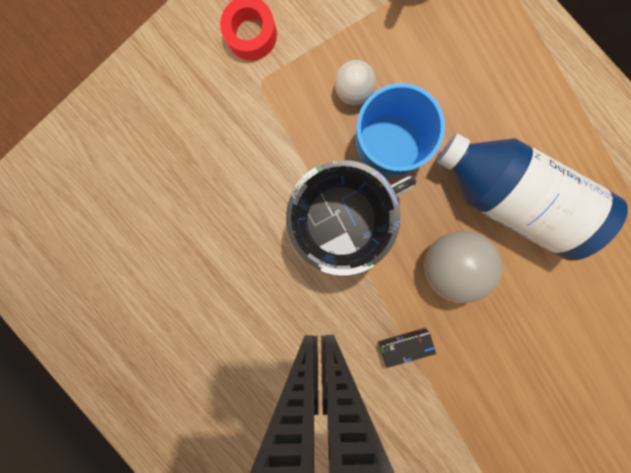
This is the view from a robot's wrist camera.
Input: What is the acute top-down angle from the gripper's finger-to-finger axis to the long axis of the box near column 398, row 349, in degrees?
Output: about 16 deg
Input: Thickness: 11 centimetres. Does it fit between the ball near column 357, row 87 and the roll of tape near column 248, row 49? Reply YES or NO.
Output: NO
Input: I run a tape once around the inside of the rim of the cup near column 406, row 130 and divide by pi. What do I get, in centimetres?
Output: about 7 centimetres
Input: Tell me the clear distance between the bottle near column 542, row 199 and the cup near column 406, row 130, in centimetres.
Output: about 1 centimetre
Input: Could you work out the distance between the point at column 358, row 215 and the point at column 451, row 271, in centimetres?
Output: about 11 centimetres
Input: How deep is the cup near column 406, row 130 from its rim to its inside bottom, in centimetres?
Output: about 6 centimetres
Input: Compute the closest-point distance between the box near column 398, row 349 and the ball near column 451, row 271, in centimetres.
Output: about 4 centimetres
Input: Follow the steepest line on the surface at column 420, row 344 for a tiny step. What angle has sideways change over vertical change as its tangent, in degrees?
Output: about 90 deg
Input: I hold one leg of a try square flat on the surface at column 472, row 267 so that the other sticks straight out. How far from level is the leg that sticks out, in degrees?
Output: about 82 deg
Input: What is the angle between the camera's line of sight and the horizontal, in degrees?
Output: about 86 deg
